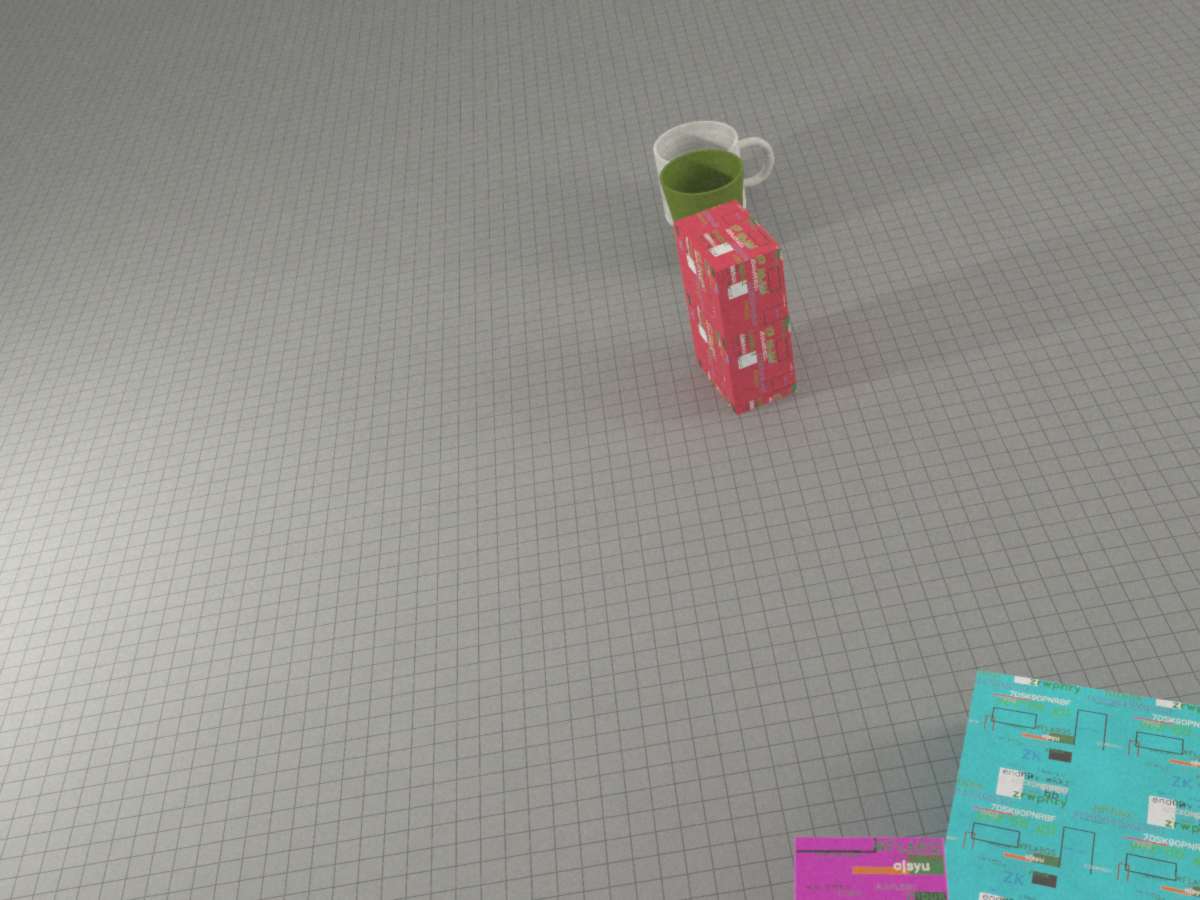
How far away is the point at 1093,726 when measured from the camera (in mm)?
823

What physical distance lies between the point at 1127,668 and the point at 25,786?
83.6 centimetres

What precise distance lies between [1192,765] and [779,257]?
511mm

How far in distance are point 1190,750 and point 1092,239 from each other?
633 millimetres

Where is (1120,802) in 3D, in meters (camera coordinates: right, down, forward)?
(0.312, 0.212, 0.782)

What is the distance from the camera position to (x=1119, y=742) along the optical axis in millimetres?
812

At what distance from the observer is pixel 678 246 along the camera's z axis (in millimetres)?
1159

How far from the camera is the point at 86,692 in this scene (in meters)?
1.084

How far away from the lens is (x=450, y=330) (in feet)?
4.488

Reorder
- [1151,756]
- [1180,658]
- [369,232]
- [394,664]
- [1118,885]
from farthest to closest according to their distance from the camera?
[369,232]
[394,664]
[1180,658]
[1151,756]
[1118,885]

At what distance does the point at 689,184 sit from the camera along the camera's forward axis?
53.66 inches

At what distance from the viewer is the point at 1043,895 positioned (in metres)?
0.749

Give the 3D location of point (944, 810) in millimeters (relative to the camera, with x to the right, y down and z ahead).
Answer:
(228, 239, 864)

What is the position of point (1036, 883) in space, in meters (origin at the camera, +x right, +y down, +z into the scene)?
(0.253, 0.251, 0.755)

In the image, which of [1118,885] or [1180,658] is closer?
[1118,885]

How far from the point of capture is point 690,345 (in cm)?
127.5

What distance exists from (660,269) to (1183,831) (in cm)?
79.3

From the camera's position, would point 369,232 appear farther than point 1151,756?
Yes

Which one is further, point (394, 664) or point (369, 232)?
point (369, 232)

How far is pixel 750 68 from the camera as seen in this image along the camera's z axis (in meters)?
1.669

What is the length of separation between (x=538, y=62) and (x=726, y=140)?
47.6 cm

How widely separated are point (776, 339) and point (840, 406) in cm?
8.7

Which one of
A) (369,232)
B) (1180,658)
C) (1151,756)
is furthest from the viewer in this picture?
(369,232)
